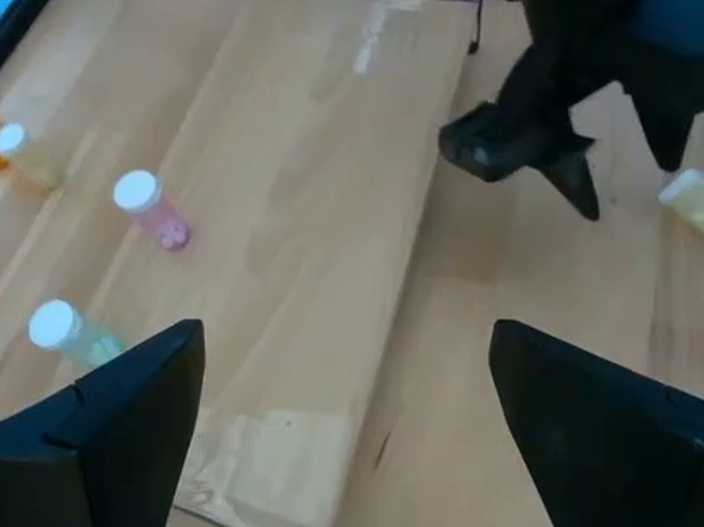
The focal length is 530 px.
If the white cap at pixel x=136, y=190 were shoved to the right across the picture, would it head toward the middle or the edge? the middle
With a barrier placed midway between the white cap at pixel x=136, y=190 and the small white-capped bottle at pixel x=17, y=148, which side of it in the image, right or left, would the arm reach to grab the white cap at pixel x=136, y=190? right
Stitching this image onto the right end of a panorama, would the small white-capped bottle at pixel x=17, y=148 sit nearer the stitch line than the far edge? yes
